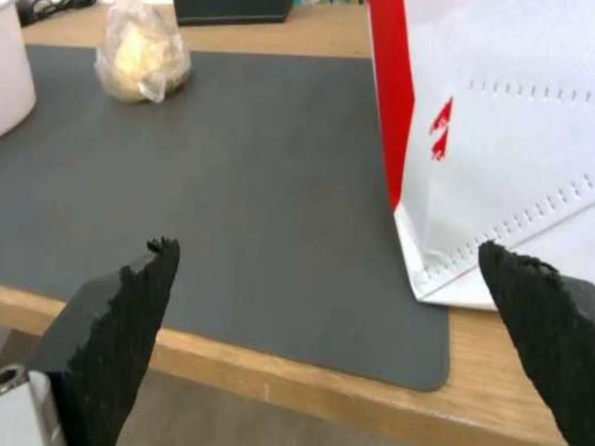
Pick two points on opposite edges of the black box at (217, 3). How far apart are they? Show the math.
Actual size ≈ 21.0 cm
Opposite edges: (174, 3), (291, 3)
Size in the image = 291 − 174 = 117 px
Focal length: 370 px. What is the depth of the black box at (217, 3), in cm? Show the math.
Depth = focal length × actual size / size in the image = 370 × 21.0 / 117 = 66.4 cm
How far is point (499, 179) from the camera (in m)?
0.179
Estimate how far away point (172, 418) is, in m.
1.059
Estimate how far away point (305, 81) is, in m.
0.461
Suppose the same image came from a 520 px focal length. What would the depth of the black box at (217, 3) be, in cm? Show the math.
Depth = focal length × actual size / size in the image = 520 × 21.0 / 117 = 93.3 cm
